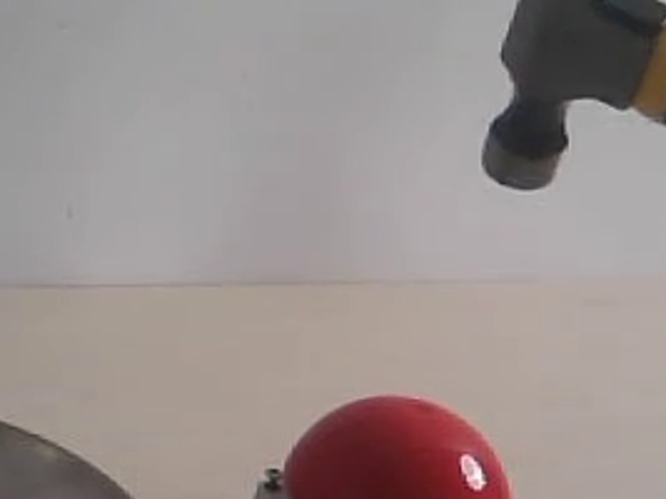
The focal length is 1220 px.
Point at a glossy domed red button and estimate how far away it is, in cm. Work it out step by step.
Location: (390, 475)
Opposite edges: (285, 481), (507, 481)
Apparent size = 507 - 285 = 222 px
Real size ≈ 8.6 cm
Depth = focal length * real size / apparent size = 1220 * 8.6 / 222 = 47.3 cm
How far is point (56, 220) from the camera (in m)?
0.673
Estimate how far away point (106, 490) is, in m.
0.492
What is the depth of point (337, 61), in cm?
68.5
